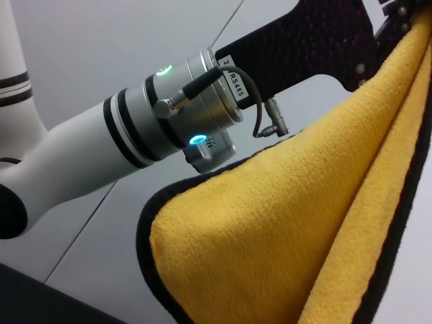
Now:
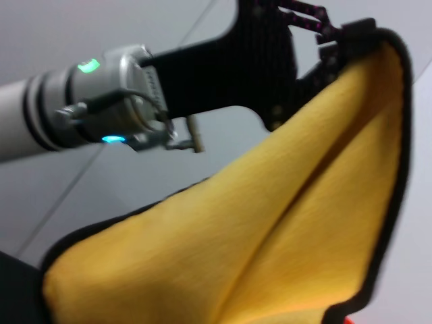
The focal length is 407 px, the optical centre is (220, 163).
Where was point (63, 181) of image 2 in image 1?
[86, 204]
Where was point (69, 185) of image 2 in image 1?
[92, 208]
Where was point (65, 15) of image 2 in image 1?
[87, 46]
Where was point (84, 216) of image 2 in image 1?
[106, 238]
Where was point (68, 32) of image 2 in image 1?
[90, 62]
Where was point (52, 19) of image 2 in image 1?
[75, 49]
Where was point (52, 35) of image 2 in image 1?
[76, 65]
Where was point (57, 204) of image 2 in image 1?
[81, 226]
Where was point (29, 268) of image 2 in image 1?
[54, 291]
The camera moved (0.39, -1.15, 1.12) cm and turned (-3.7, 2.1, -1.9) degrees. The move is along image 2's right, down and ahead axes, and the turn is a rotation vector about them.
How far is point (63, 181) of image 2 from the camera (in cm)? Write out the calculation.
Match in image 1: (86, 204)
Lens distortion: small
Corrected for the turn = (86, 204) rotated by (3.7, -2.1, 1.9) degrees = (69, 173)
Parallax in y = 173 − 181 = -8 px, too small to triangulate
Depth ≈ 59.3 cm
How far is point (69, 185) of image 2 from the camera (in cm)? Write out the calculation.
Match in image 1: (92, 208)
Lens distortion: small
Corrected for the turn = (92, 208) rotated by (3.7, -2.1, 1.9) degrees = (75, 177)
Parallax in y = 177 − 185 = -8 px, too small to triangulate
Depth ≈ 59.7 cm
